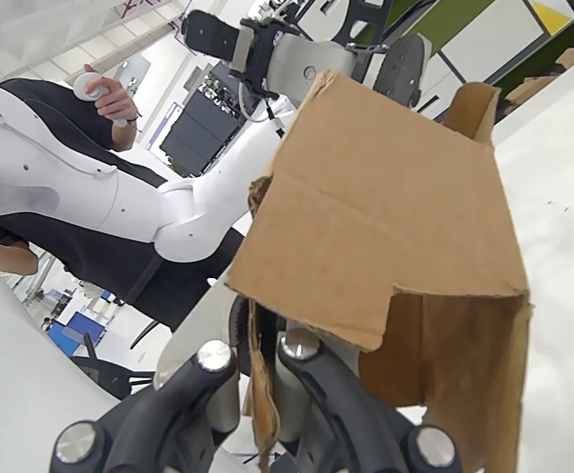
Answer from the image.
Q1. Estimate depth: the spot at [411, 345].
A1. About 0.143 metres.

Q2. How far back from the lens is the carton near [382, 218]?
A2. About 0.096 metres.

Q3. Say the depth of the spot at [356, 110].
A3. About 0.118 metres.

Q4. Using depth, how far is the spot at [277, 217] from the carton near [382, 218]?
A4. About 0.028 metres.

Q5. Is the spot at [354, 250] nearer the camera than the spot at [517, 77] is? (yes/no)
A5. Yes.

